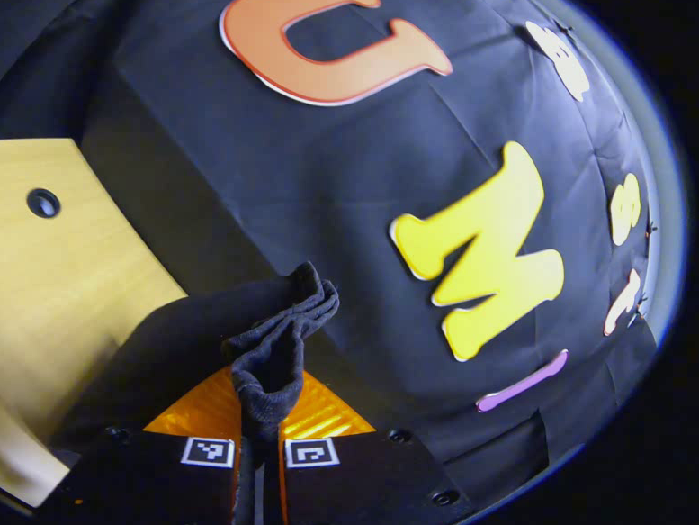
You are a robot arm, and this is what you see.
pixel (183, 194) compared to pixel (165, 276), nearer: Pixel (183, 194).
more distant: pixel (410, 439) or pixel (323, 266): Pixel (323, 266).
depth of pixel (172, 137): 0.287 m.
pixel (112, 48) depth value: 0.198 m.
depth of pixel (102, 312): 0.246 m.
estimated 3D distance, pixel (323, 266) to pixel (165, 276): 0.261 m.
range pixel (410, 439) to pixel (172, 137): 0.408 m.
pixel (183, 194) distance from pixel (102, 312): 0.211 m.
